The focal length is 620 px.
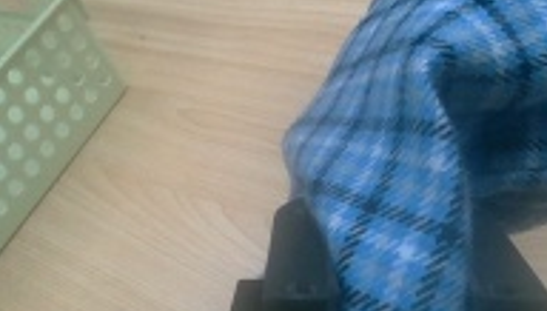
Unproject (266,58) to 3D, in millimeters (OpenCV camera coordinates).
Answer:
(-3, -61, 406)

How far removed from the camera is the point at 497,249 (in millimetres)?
85

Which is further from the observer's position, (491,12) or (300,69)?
(300,69)

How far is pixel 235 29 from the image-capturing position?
0.436 metres

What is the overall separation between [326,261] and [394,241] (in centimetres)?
1.1

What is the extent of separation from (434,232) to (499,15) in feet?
0.101

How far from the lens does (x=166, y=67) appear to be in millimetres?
435

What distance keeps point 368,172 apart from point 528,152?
30mm

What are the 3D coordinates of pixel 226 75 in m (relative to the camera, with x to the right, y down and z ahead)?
(-0.029, -0.051, 0.408)

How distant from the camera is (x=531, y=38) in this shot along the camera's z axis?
0.082 metres

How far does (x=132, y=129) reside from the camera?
407 millimetres

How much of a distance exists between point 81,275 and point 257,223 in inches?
4.09

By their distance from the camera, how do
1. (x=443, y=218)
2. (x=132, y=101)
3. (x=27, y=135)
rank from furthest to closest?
(x=132, y=101) → (x=27, y=135) → (x=443, y=218)

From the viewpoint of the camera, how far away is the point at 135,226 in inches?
13.88

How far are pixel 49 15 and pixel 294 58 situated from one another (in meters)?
0.143

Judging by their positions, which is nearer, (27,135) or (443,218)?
(443,218)

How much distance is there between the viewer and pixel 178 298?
1.024 ft

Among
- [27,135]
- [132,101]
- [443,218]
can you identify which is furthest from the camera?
[132,101]

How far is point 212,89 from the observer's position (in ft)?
1.329

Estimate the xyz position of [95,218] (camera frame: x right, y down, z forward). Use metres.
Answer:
(-0.103, 0.037, 0.368)

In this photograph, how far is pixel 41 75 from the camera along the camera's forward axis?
1.221ft

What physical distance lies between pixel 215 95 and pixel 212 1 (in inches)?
3.96

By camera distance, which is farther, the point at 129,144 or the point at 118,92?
the point at 118,92
